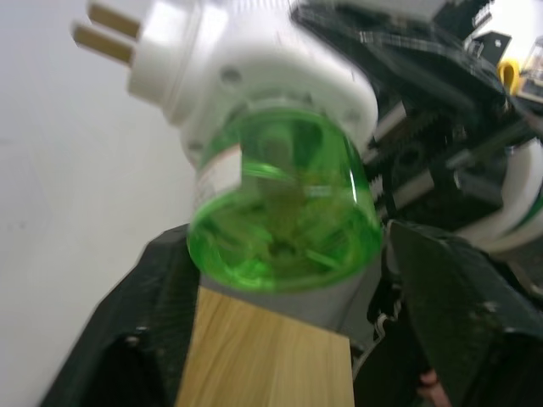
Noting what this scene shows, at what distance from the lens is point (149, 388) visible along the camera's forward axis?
6.2 centimetres

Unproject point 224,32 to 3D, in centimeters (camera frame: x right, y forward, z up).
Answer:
(-1.2, 8.8, 4.5)

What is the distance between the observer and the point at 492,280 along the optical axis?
6.6 centimetres

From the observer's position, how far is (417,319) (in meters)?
0.082

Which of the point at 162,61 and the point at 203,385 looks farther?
the point at 203,385

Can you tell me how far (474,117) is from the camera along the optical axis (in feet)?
0.329

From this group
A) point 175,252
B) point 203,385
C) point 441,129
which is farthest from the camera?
point 203,385

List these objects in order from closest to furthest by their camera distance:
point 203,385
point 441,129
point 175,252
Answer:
point 175,252
point 441,129
point 203,385

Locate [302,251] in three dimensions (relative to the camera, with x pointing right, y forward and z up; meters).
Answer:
(0.008, 0.090, -0.013)

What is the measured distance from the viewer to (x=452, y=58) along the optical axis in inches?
3.58

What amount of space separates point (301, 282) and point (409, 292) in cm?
2.8

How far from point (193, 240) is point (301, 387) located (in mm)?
385

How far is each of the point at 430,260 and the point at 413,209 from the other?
0.040 m

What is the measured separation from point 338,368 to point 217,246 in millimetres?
422

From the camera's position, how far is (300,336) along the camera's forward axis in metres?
0.478

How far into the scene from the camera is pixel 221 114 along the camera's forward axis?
0.304ft

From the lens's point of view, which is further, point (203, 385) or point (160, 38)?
point (203, 385)

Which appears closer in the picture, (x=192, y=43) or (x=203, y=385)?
(x=192, y=43)

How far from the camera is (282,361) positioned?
0.426 meters

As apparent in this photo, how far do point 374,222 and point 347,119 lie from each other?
0.100ft

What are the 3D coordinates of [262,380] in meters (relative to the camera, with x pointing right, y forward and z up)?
(-0.010, 0.392, -0.208)

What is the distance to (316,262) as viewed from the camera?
0.091 m

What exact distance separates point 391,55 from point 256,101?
1.59 inches
